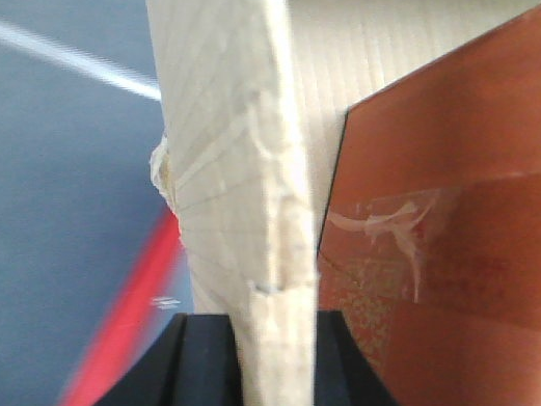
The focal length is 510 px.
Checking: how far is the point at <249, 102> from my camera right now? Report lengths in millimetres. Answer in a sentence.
The estimated depth of the point at <249, 102> from the camera is 81 millimetres.

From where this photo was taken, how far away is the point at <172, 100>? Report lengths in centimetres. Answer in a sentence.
In this image, the depth of the point at <172, 100> is roughly 15.9 centimetres.

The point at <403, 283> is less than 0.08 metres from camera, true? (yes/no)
No.

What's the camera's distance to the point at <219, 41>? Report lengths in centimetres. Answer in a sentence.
The estimated depth of the point at <219, 41> from the camera is 9.5 centimetres.

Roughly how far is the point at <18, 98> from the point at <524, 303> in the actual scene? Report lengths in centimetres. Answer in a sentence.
A string stretched from the point at <18, 98> to the point at <524, 303> would measure 64.8 centimetres.

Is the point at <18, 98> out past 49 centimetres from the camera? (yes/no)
Yes.

